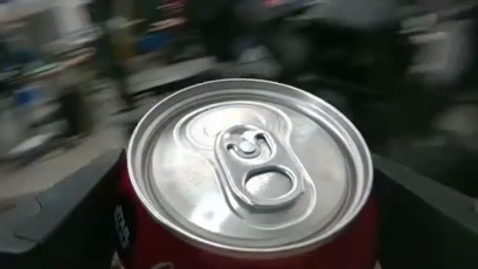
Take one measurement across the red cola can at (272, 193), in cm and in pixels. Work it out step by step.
Physical span ≈ 5.3 cm
Endpoints: (120, 193), (369, 193)
Span in the image = 369 − 120 = 249 px
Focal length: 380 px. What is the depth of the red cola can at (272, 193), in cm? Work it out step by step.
Depth = focal length × physical span ÷ span in the image = 380 × 5.3 ÷ 249 = 8.1 cm
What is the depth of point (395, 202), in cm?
8.4
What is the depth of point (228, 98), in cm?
10.2
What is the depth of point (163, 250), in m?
0.073
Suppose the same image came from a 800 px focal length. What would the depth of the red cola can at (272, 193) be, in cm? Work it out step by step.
Depth = focal length × physical span ÷ span in the image = 800 × 5.3 ÷ 249 = 17.0 cm
